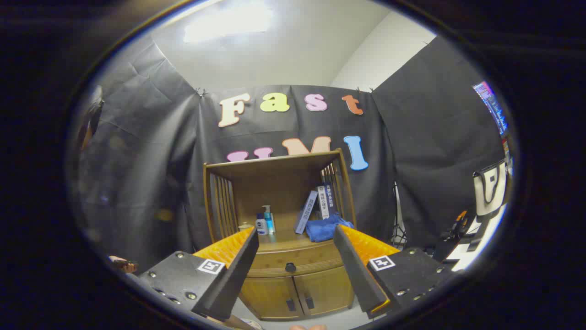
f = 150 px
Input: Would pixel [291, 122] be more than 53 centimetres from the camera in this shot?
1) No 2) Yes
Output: 2)
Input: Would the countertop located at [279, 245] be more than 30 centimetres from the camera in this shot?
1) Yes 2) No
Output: 1)
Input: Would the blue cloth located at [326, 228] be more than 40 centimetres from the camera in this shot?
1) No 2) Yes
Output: 2)
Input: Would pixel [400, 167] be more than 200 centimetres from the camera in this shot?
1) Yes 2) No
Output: 2)
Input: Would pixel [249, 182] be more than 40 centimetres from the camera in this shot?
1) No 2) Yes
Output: 2)
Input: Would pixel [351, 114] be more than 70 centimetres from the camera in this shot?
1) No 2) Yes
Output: 2)
